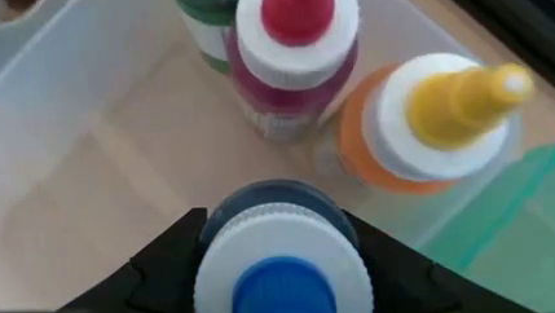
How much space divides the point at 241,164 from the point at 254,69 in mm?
90

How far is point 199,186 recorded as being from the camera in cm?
18.8

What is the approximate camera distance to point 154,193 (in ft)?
0.613

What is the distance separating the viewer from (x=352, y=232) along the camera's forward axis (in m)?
0.089

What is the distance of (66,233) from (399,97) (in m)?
0.161

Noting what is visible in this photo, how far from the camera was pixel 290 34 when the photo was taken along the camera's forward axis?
9.1 centimetres

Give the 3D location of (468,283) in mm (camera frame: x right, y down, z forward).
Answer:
(31, 21, 71)

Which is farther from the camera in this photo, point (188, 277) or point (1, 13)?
point (1, 13)

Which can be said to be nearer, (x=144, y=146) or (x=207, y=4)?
(x=207, y=4)

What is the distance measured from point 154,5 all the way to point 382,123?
0.131 metres

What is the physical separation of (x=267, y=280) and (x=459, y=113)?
0.150ft

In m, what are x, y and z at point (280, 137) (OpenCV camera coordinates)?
(0.001, -0.008, 0.177)

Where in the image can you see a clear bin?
(13, 185)

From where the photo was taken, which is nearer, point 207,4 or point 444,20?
point 207,4

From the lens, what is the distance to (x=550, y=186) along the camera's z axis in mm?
187

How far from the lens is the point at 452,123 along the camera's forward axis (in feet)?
0.270

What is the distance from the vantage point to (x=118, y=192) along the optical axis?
0.186 meters

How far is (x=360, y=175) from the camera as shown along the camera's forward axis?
4.50 inches
